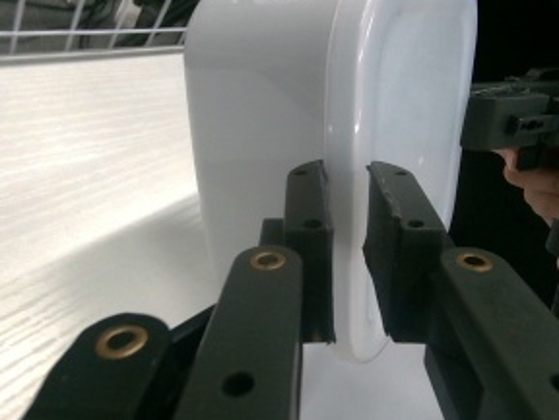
> What's the range from the camera to the white tub at [334, 121] (meters)? Number only.
0.114
> Which one is more in the foreground, the spot at pixel [346, 61] or the spot at pixel [249, 193]?
spot at pixel [346, 61]
> farther from camera: the spot at pixel [107, 280] than the spot at pixel [435, 249]?
Yes.
> Distance between the white tub at [334, 121] and the spot at pixel [59, 300] please
I need it in meters. Number only.
0.301
> Which has the larger depth value, the spot at pixel [457, 329] or the spot at pixel [59, 300]?
spot at pixel [59, 300]
> What distance separates the spot at pixel [105, 302] from the camera (meters)? Number only.
0.353
